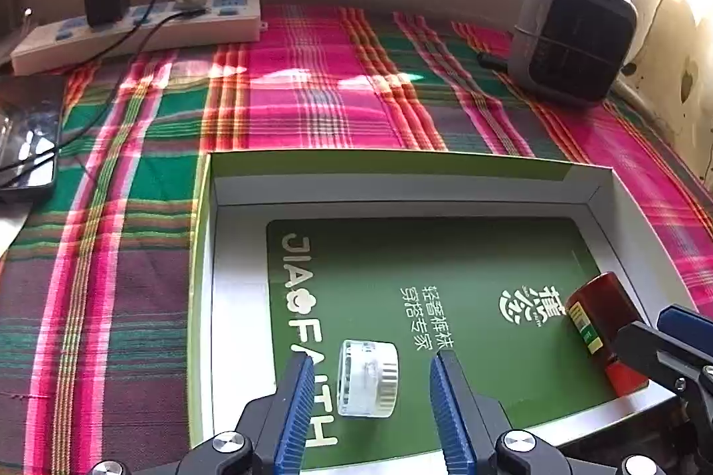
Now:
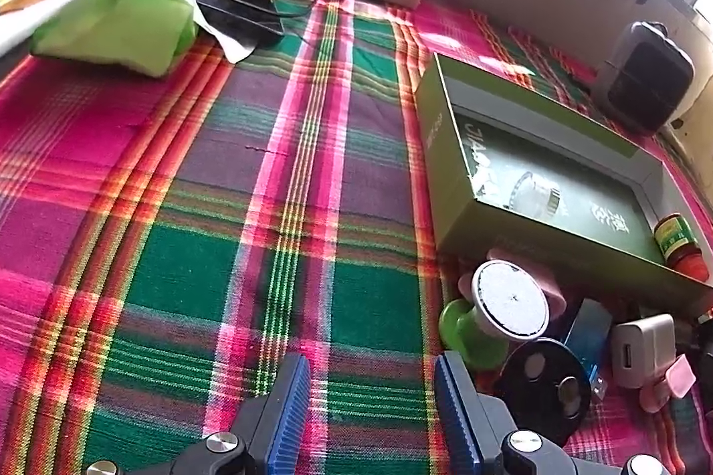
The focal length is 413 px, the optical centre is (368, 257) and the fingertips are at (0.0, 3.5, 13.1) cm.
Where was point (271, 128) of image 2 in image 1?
[33, 357]
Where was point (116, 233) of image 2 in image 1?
out of view
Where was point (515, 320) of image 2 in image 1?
out of view
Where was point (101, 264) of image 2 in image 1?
out of view
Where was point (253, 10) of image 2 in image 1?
[20, 165]
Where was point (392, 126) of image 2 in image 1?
[170, 294]
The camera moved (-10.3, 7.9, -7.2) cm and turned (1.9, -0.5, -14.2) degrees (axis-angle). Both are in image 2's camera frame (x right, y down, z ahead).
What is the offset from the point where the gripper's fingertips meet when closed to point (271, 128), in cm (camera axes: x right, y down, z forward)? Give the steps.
In image 1: (33, 357)
Lens distortion: too large to triangulate
Depth by eye: about 20.7 cm
Right of the camera: about -5.2 cm
Down from the camera: about -6.8 cm
From the fingertips = (right, down, depth) - fingertips = (-5.2, -6.8, 20.7) - (0.0, 3.5, 13.1) = (-5.2, -10.3, 7.6) cm
Is that point where the fingertips would close? no
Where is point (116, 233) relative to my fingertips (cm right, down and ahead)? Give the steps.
In image 1: out of view, so can't triangulate
Depth by eye: about 14.2 cm
Right of the camera: about -10.0 cm
Down from the camera: about -0.9 cm
From the fingertips = (right, down, depth) - fingertips = (-10.0, -0.9, 14.2) - (0.0, 3.5, 13.1) = (-10.0, -4.4, 1.1) cm
Is that point where the fingertips would close? no
